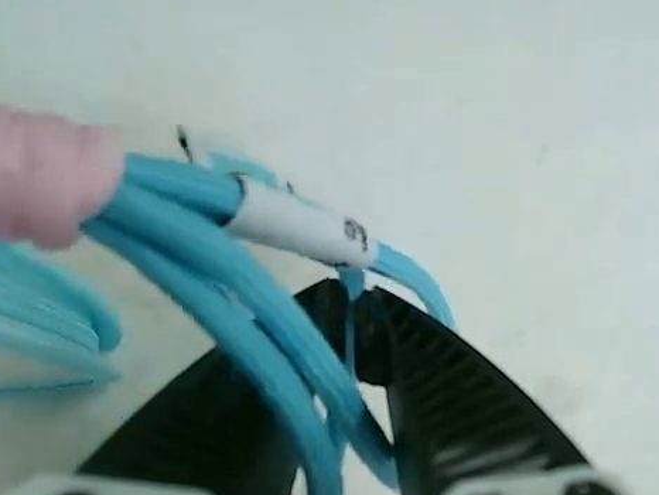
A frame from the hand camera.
i need the depth for the surface at [644, 372] 21 cm.
Guess how far the surface at [481, 205] is from the lens. 24 cm.
From the camera, how far is the surface at [594, 436]? 20 cm.
Tell me the distance from the viewpoint to the surface at [412, 37]. 27 cm.
How far do you reckon the surface at [481, 205] is from the surface at [644, 372]? 8 cm.
How much distance separates the camera from the surface at [273, 320]? 10 cm.
Along the viewing direction, how far away is the surface at [354, 468]? 20 cm.
